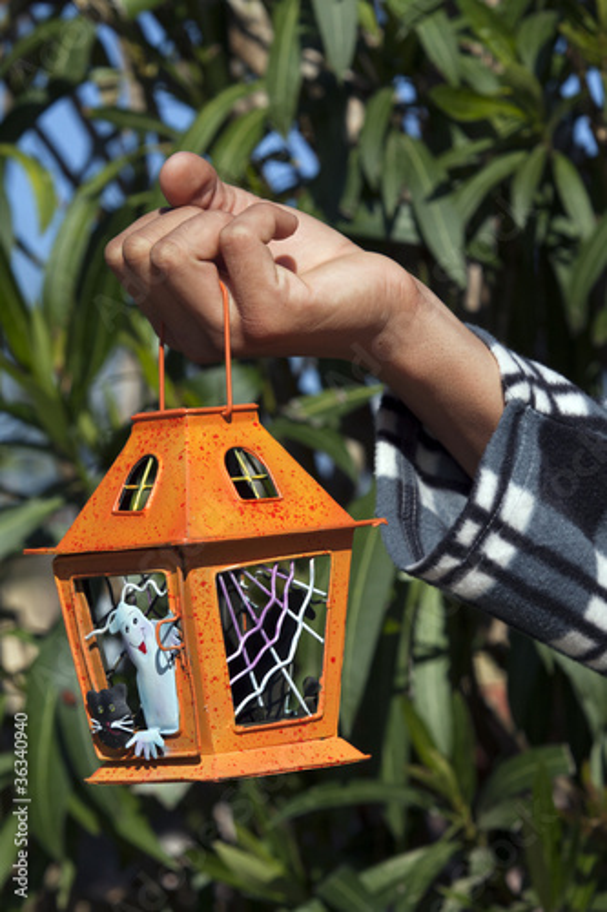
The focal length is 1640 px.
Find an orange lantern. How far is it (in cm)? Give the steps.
Position in the image: (206, 602)
Edges: (214, 777), (225, 292)
Span in pixels = sqrt((225 - 214)**2 + (777 - 292)**2) = 485 px
Real span ~ 19.0 cm
Depth = focal length * real span / span in pixels = 1640 * 19.0 / 485 = 64.2 cm
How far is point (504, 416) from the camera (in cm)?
67.5
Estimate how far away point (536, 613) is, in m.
0.691
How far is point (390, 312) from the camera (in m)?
0.644
